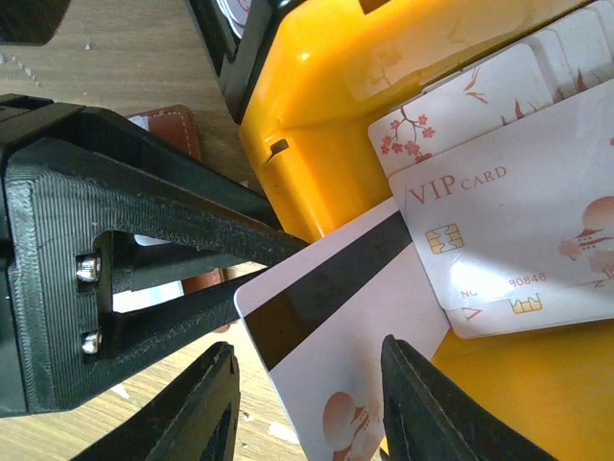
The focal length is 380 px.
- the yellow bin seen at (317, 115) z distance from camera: 4 inches
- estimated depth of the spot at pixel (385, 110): 5 inches
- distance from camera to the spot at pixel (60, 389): 4 inches
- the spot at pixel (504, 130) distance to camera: 4 inches
